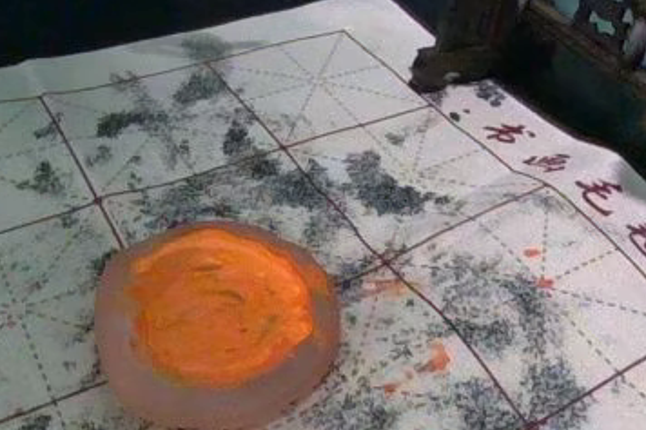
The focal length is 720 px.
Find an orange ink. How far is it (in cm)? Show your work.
Location: (222, 298)
Edges: (132, 294), (313, 324)
Span in pixels = √((313 − 132)² + (324 − 294)²) = 183 px
Physical span ≈ 7.3 cm
Distance from the camera = focal length × physical span ÷ span in pixels = 720 × 7.3 ÷ 183 = 28.7 cm
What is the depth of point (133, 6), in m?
0.473
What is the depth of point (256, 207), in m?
0.345
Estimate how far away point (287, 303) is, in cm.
28.4
